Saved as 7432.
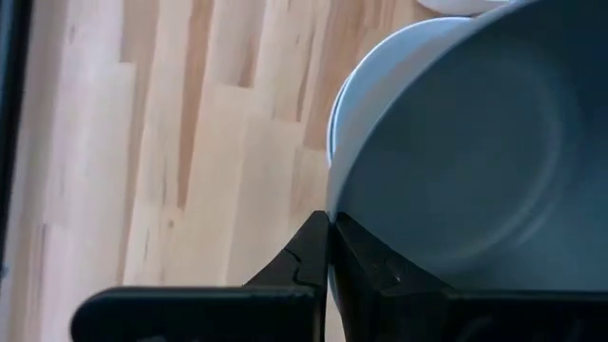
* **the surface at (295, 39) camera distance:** 28 cm.
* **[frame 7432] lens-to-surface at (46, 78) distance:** 25 cm.
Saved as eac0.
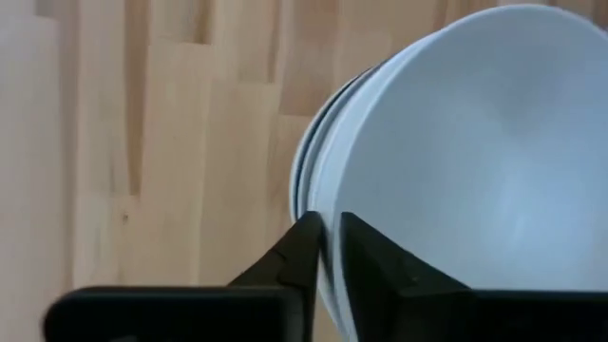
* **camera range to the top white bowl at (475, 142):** 14 cm.
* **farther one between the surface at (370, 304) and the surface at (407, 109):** The surface at (407, 109).
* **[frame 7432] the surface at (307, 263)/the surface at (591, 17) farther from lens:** The surface at (591, 17).
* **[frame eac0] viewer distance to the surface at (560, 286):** 14 cm.
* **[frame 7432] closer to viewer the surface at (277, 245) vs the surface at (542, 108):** The surface at (542, 108).
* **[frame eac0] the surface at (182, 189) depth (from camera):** 23 cm.
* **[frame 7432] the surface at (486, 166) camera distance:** 13 cm.
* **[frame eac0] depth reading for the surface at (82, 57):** 21 cm.
